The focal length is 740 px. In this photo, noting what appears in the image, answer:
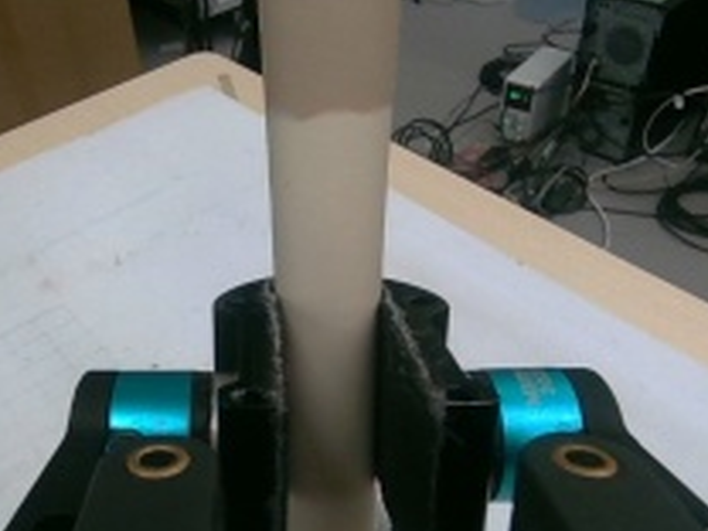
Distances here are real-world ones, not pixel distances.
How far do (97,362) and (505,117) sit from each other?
1.501 m

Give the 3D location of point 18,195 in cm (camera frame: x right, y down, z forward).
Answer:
(-29.1, -6.2, 61.4)

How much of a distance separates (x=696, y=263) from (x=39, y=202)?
1.304 metres

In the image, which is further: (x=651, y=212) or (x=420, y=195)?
(x=651, y=212)

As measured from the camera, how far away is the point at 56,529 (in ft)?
0.215

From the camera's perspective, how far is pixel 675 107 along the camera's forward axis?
169.2 cm

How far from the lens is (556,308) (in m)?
0.500

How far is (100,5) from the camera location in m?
1.949

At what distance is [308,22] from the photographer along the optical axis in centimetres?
7.9

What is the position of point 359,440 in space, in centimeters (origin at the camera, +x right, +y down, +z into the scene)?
(0.0, 2.3, 9.8)

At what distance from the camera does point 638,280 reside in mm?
529

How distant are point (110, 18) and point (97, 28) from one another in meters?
0.047

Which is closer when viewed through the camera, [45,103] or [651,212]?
[651,212]

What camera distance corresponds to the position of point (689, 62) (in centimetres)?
172.9

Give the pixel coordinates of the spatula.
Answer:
(321, 216)

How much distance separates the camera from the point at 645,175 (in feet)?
5.746

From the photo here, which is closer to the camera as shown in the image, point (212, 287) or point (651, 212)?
point (212, 287)

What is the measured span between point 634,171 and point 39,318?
153.3cm
